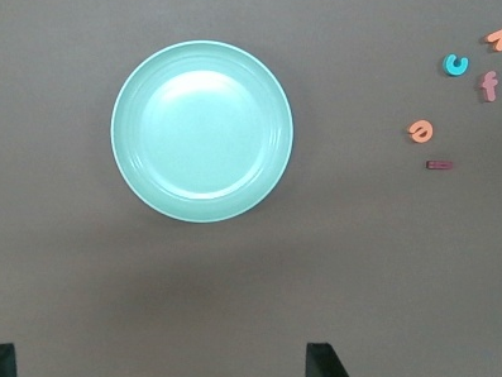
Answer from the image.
Q: In the gripper's own frame, where vertically is the green plate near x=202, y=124 compared with the gripper's line of pointing?
A: Around 7.7 centimetres up, I think.
Q: Approach-axis distance from fingertips to the green plate, please.
A: About 39.6 centimetres along the axis.
Q: How far do the fingertips need to slide left or right to match up with the green plate?
A: Looks like 2.0 centimetres to the right.
